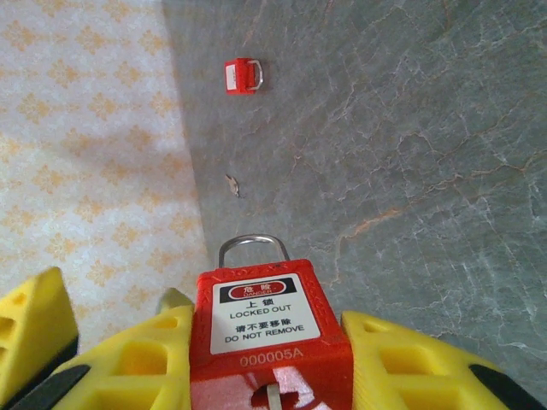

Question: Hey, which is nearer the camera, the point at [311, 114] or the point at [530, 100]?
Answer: The point at [530, 100]

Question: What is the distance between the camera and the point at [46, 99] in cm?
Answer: 67.0 centimeters

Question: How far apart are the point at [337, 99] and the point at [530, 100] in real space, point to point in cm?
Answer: 13.7 centimeters

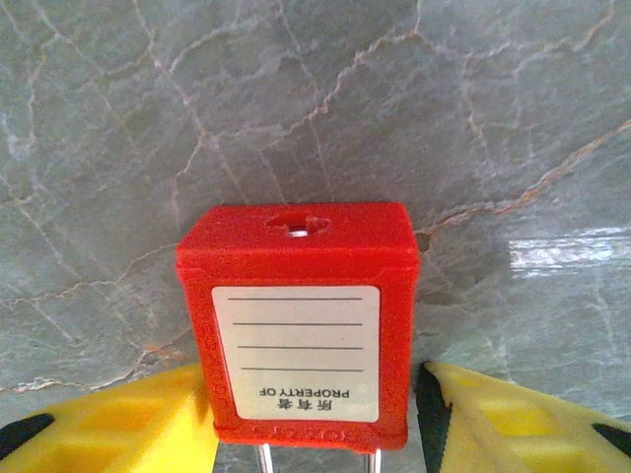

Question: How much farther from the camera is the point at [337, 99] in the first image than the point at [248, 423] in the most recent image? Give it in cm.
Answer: 18.5 centimeters

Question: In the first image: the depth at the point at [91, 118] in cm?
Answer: 70.7 centimeters

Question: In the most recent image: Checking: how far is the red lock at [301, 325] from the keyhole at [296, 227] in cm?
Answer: 1.8 centimeters

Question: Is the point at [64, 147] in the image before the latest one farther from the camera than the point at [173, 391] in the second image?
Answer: Yes

